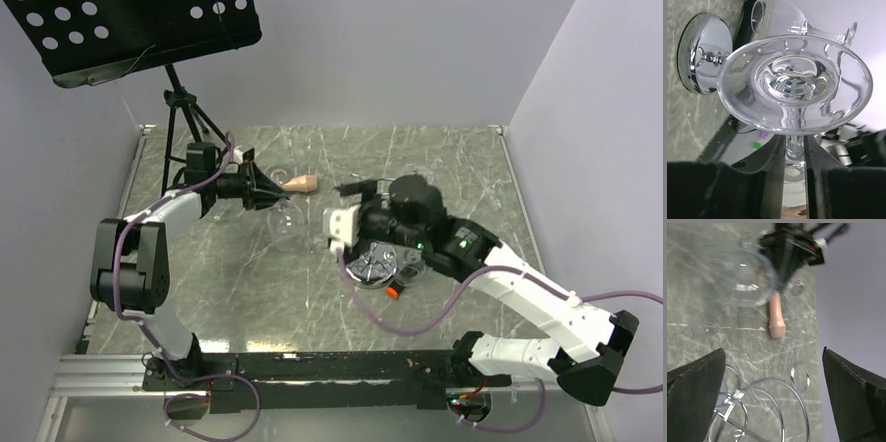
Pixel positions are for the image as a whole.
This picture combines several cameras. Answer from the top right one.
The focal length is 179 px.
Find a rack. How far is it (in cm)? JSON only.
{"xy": [699, 55], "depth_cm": 28.7}
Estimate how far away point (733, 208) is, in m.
0.042
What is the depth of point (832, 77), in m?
0.155
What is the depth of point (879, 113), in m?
0.982
